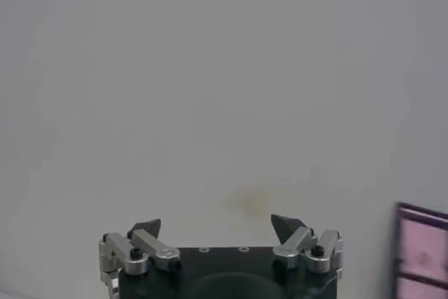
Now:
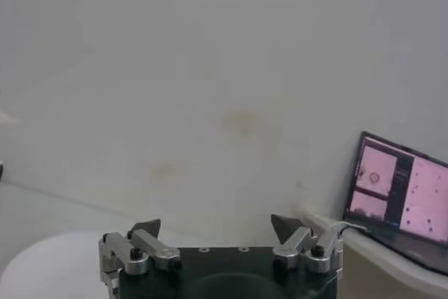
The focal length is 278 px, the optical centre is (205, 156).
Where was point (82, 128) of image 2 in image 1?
[79, 223]
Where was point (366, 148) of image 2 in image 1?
[405, 222]
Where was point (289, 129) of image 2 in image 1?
[308, 207]
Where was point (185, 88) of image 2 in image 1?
[186, 172]
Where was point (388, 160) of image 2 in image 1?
[436, 235]
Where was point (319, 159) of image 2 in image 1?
[348, 240]
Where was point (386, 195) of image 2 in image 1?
[442, 279]
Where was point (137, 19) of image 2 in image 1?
[133, 107]
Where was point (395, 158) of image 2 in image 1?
[444, 231]
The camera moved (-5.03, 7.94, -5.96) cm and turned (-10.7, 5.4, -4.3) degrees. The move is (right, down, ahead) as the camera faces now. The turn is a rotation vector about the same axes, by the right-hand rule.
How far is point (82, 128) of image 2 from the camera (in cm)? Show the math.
In image 1: (79, 223)
Lens distortion: small
Without the rotation = (79, 223) rotated by (10.7, -5.4, 4.3) degrees = (47, 161)
Parallax in x = 47 - 82 = -35 px
Pixels from centre = 47 - 205 = -158 px
Depth = (focal length * move right - pixels from centre * move ahead) / parallax = (278 * (-5.03) - (-158) * (-5.96)) / (-35) = (-1398.34 - 941.68) / (-35) = -2340.02 / (-35) = 66.9 cm
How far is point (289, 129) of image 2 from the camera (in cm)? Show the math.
In image 1: (308, 207)
Lens distortion: small
Without the rotation = (308, 207) rotated by (10.7, -5.4, 4.3) degrees = (276, 160)
Parallax in y = 160 - 129 = 31 px
Pixels from centre = 160 - 156 = 4 px
Depth = (focal length * move down - pixels from centre * move ahead) / parallax = (278 * 7.94 - 4 * (-5.96)) / 31 = (2207.32 - (-23.84)) / 31 = 2231.16 / 31 = 72.0 cm
